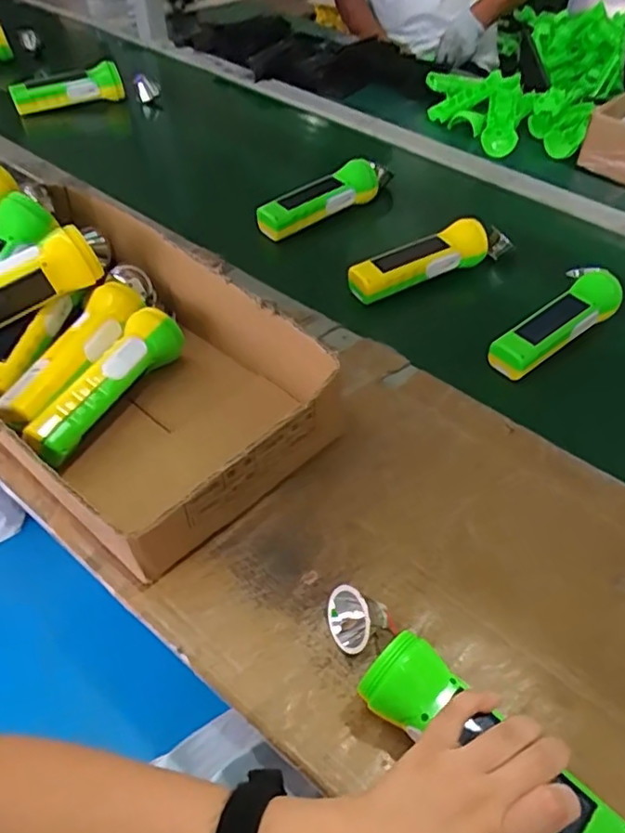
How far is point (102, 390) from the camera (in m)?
0.487
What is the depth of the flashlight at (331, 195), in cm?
75.9
